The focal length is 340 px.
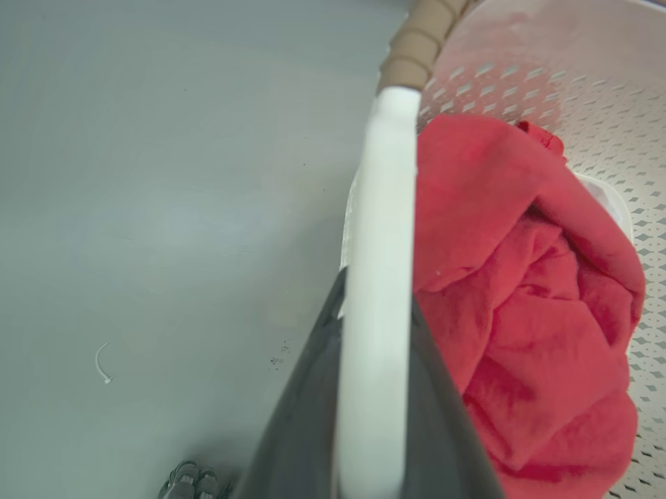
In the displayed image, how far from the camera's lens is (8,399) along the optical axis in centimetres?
34.0

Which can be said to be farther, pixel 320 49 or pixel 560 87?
pixel 320 49

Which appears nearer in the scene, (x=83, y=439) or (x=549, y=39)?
(x=549, y=39)

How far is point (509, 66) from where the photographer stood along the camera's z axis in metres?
0.14

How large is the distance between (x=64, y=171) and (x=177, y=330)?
0.19 meters

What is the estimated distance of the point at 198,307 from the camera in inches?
14.66

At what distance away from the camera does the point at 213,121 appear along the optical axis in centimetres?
38.0

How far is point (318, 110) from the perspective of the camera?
391 mm

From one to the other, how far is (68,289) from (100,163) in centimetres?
12.8

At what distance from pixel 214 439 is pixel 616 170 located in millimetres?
459

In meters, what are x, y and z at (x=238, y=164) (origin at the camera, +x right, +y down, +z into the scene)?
(-0.102, -0.092, 0.385)

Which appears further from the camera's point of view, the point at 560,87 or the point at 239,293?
the point at 239,293

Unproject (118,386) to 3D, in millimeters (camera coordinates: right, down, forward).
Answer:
(-218, 140, 355)

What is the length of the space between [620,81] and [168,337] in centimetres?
41.6

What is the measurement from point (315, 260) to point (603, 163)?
27.8 cm

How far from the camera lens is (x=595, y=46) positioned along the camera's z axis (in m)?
0.13

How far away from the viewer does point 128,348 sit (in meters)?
0.36

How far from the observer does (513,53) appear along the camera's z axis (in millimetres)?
133

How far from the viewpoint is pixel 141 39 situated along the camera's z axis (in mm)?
366

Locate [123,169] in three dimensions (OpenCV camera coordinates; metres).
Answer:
(-0.210, -0.080, 0.362)

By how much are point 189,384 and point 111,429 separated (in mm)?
86
